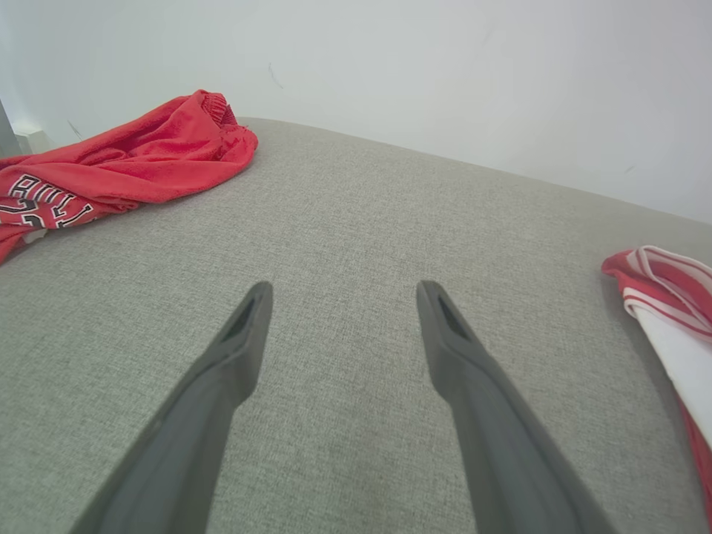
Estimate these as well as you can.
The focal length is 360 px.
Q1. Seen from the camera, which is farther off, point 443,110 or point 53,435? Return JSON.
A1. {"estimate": "point 443,110"}

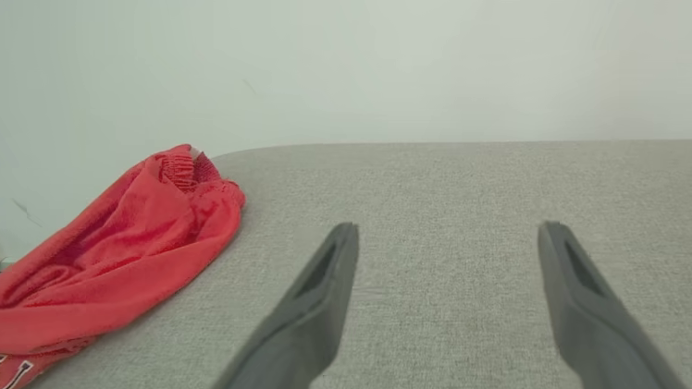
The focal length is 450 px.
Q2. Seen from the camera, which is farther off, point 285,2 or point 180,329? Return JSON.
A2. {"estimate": "point 285,2"}

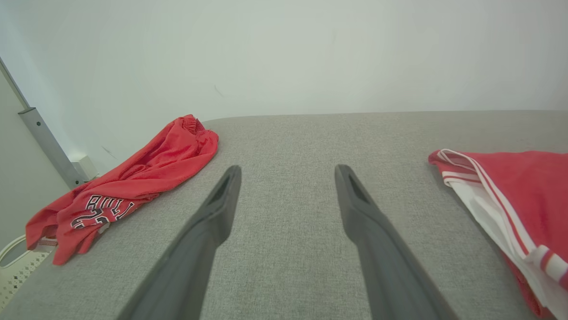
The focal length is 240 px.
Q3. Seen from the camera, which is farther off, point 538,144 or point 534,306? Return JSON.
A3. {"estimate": "point 538,144"}

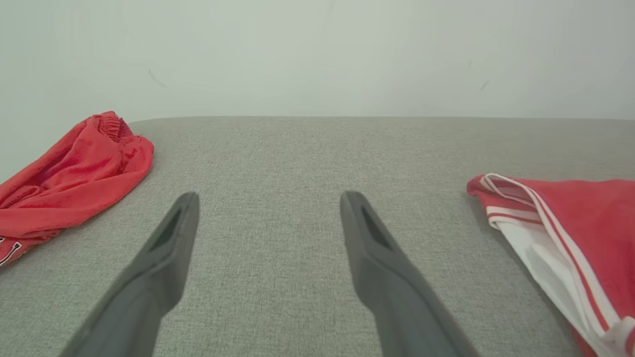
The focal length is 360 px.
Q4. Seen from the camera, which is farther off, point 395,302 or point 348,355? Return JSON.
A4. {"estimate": "point 348,355"}

